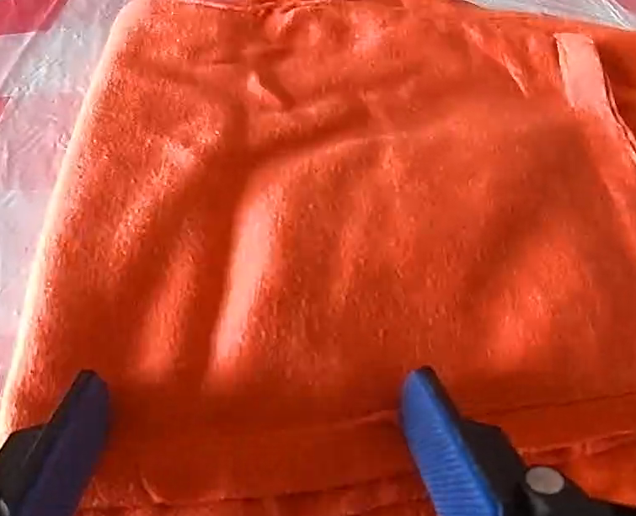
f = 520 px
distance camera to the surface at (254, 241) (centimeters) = 14
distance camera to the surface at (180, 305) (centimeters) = 13
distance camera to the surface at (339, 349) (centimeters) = 13
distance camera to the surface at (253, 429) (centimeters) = 11
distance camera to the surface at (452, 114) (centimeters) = 18
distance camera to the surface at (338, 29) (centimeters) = 20
